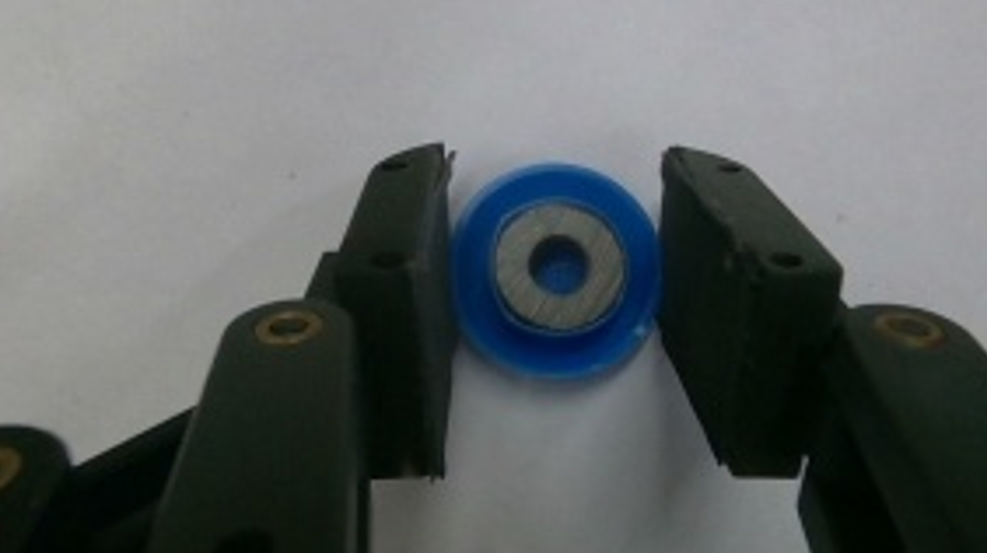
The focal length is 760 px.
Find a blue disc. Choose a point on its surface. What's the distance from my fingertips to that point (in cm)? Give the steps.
Where the fingertips would meet: at (544, 247), depth ≈ 10.8 cm
Blue disc: at (554, 355), depth ≈ 10.3 cm
Ahead = object depth - fingertip depth = 10.3 - 10.8 = -0.5 cm
Right of the fingertips ≈ 0.1 cm
Down from the fingertips ≈ 1.5 cm
Total distance = √(ahead² + right² + down²) = √((-0.5)² + 0.1² + 1.5²) = 1.6 cm
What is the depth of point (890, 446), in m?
0.063
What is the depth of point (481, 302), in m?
0.097
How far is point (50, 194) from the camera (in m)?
0.108
